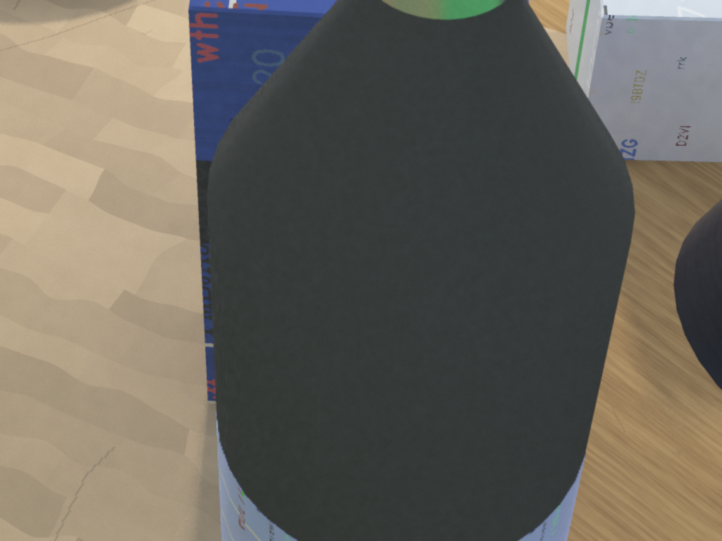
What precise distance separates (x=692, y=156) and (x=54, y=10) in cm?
25.4

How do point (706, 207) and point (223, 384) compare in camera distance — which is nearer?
point (223, 384)

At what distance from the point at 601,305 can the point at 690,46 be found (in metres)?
0.310

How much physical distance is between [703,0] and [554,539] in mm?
277

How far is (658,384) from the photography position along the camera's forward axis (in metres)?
0.662

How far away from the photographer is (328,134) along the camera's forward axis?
0.364m

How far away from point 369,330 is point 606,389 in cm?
30.0

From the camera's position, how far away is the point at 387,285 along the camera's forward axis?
0.368 metres

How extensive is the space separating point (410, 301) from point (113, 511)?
0.277 m

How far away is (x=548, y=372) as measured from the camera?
0.390 metres

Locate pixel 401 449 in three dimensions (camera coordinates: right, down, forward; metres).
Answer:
(0.008, 0.036, 0.397)

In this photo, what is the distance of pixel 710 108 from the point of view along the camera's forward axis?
70.4 centimetres

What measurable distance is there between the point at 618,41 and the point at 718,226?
0.220m

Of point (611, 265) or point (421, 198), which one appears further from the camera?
point (611, 265)

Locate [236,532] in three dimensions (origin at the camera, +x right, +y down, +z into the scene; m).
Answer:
(-0.030, 0.062, 0.466)

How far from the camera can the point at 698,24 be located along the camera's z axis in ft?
2.205

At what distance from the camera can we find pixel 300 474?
1.367 feet

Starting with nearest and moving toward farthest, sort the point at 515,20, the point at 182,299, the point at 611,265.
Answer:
the point at 515,20 → the point at 611,265 → the point at 182,299

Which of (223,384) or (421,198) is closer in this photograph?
(421,198)

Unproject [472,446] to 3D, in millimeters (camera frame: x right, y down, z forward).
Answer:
(23, 36, 399)

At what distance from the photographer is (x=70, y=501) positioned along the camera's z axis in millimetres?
624

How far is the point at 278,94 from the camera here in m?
0.380

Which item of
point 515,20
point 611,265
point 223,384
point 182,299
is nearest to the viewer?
point 515,20
